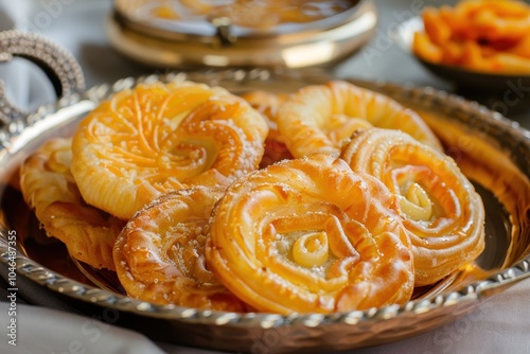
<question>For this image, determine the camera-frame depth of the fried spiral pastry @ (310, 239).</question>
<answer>50.1 centimeters</answer>
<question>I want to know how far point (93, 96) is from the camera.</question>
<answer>68.8 centimeters</answer>
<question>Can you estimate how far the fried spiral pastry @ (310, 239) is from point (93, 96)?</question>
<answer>23.4 centimeters</answer>
